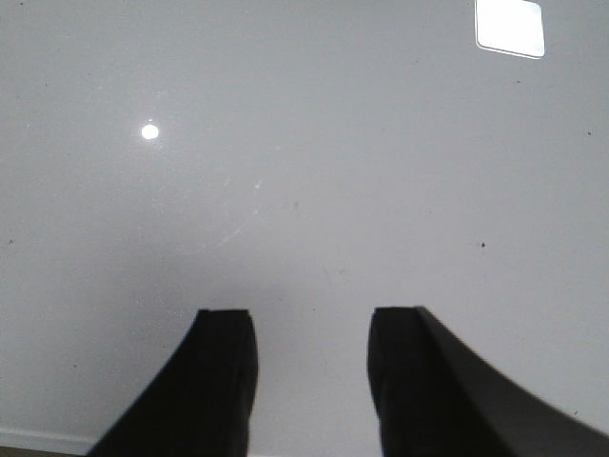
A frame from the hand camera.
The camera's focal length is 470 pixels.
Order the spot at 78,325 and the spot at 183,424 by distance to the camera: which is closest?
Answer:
The spot at 183,424
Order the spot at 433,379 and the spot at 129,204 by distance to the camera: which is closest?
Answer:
The spot at 433,379
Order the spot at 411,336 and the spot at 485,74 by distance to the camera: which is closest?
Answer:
The spot at 411,336
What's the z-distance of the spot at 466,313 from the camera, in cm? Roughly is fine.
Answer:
~35 cm
